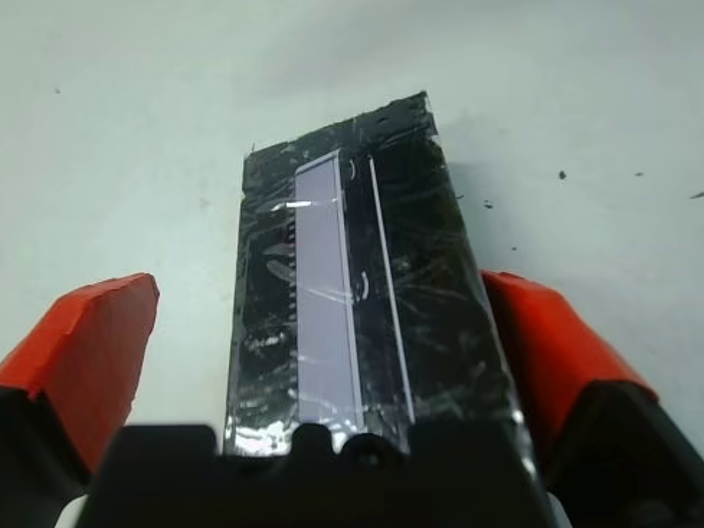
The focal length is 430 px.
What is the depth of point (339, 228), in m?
0.104
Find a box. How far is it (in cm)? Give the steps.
Position in the image: (360, 305)
Edge pixels: (232, 325), (472, 253)
Apparent size = √((472 - 232)² + (325 - 253)²) = 251 px
Physical size ≈ 5.5 cm
Distance from the camera = focal length · physical size / apparent size = 430 · 5.5 / 251 = 9.4 cm
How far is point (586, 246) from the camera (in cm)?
11.1
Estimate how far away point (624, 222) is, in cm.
10.9
